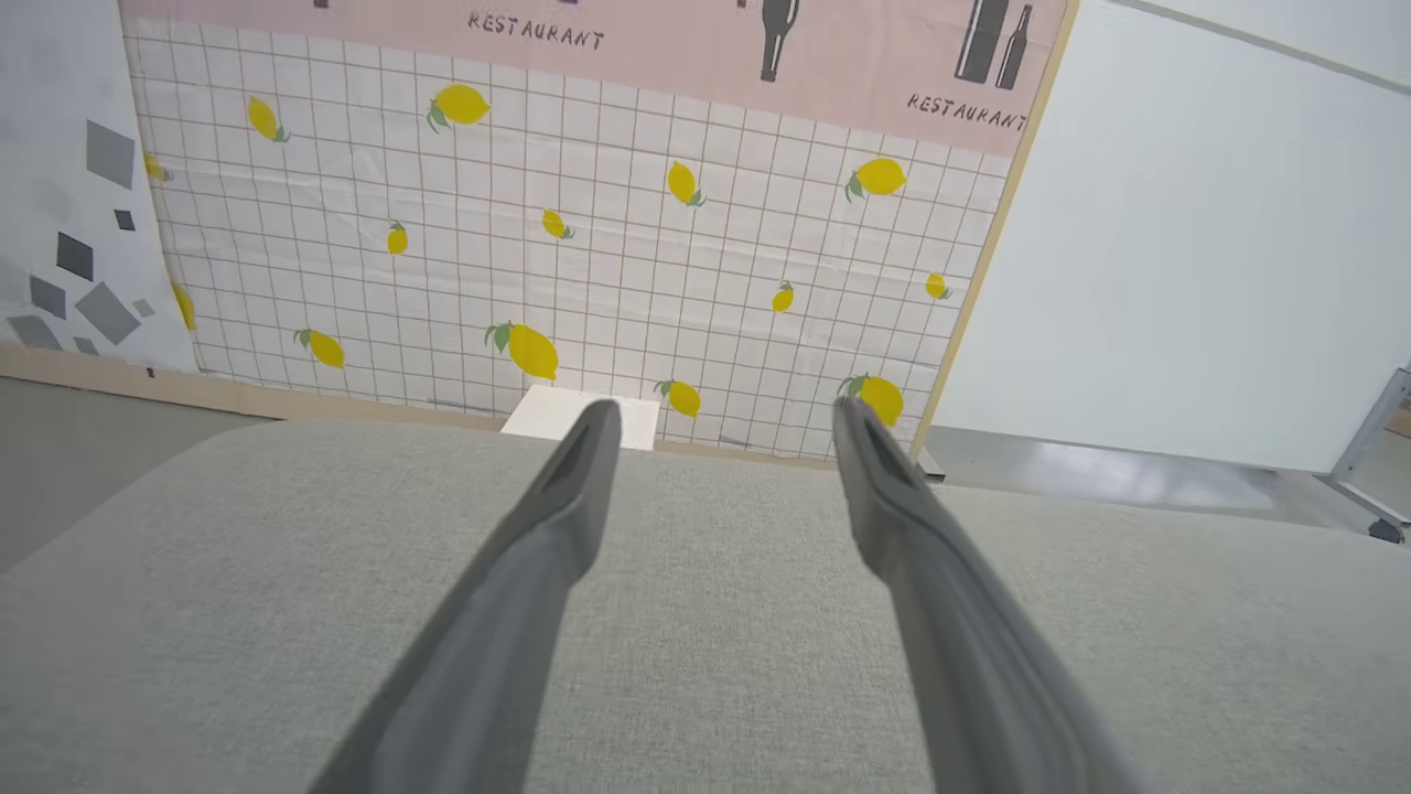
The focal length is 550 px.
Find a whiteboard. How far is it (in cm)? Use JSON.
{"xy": [1187, 329], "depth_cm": 101.7}
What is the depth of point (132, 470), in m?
0.76
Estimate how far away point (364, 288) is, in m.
0.81
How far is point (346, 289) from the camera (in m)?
0.81
